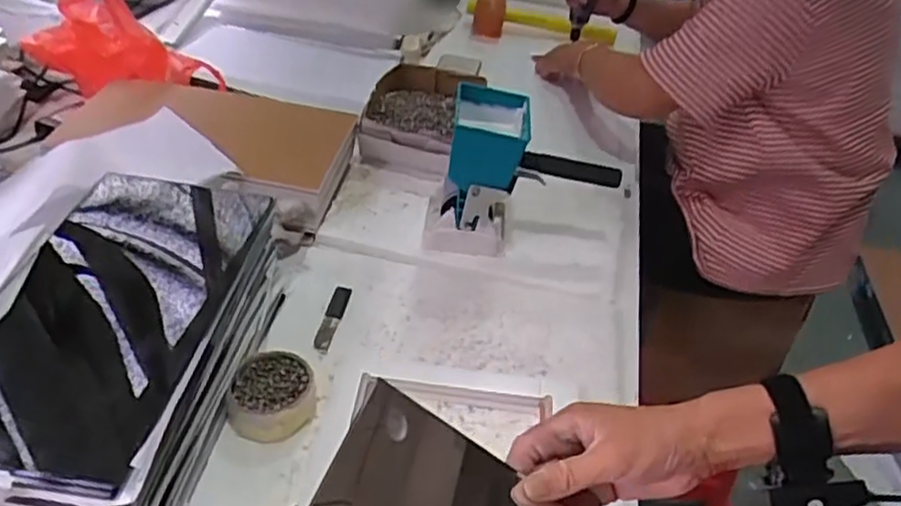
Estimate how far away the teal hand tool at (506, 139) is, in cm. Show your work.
Opposite edges: (446, 175), (622, 173)
Actual span parallel to the image plane ≈ 22.8 cm
Span in pixels = √((622 − 446)² + (175 − 173)²) = 176 px
Focal length ≈ 730 px
Depth = focal length × actual span ÷ span in pixels = 730 × 22.8 ÷ 176 = 94.6 cm
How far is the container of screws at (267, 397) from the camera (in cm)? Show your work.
Opposite edges: (272, 350), (272, 443)
Actual span parallel to the image plane ≈ 9.4 cm
Span in pixels = 443 − 350 = 93 px
Depth = focal length × actual span ÷ span in pixels = 730 × 9.4 ÷ 93 = 73.8 cm
